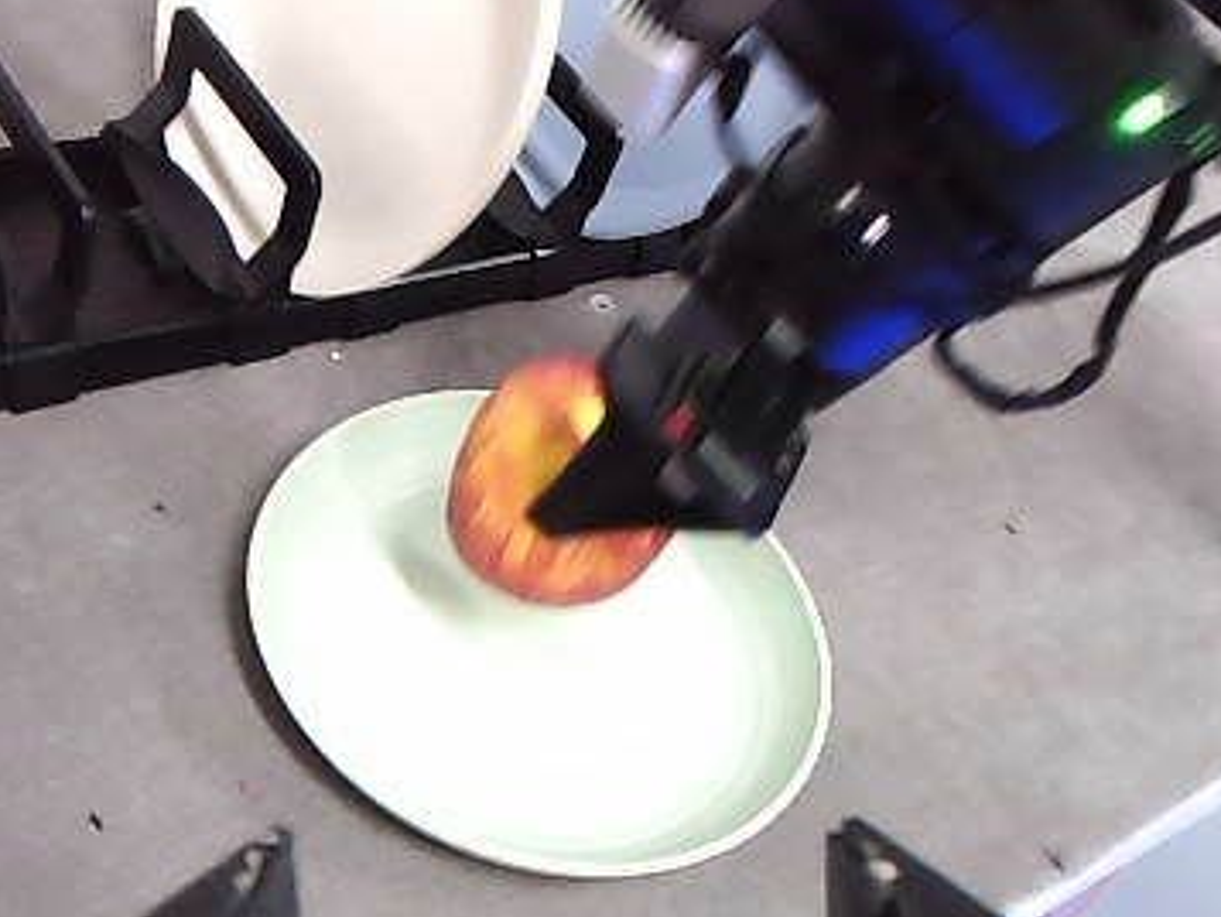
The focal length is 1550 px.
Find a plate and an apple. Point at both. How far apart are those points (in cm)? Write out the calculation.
Plate: pixel (627, 733), depth ~ 51.4 cm
Apple: pixel (535, 422), depth ~ 46.5 cm
Gap in the image plane ~ 10.3 cm
Depth gap = 51.4 - 46.5 = 4.9 cm
Distance = sqrt(gap in the image plane**2 + depth gap**2) = sqrt(10.3**2 + 4.9**2) = 11.4 cm
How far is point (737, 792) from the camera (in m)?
0.50
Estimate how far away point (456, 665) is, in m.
0.51
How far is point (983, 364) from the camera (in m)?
0.72
